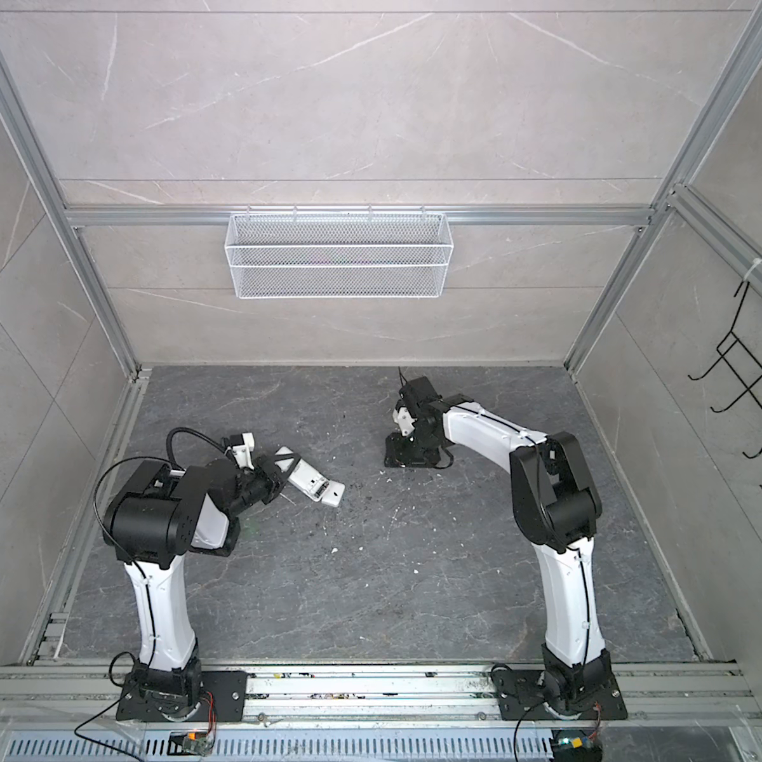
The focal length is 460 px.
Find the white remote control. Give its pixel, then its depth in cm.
(307, 477), 94.1 cm
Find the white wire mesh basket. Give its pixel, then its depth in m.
(295, 252), 0.977 m
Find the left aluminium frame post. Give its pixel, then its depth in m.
(16, 96), 0.777 m
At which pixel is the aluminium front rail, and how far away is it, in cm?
(374, 698), 76.4 cm
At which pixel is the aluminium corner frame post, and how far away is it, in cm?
(724, 103), 78.0 cm
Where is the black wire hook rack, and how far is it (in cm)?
(735, 351), 78.1 cm
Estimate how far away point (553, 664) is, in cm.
67.5
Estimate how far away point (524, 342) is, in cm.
122.0
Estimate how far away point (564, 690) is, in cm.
65.5
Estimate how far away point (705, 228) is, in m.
0.810
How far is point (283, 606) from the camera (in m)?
0.847
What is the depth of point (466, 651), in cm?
79.9
